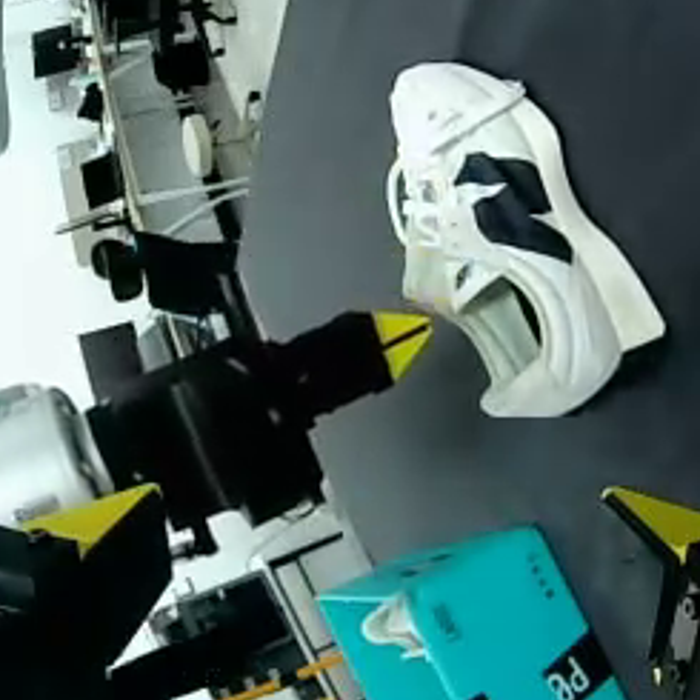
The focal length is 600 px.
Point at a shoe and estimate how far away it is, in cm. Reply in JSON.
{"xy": [512, 264], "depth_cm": 36.0}
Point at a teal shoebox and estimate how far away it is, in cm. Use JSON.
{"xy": [481, 670], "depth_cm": 44.7}
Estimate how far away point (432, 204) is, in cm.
39.3
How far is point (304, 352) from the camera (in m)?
0.315
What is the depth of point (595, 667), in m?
0.469
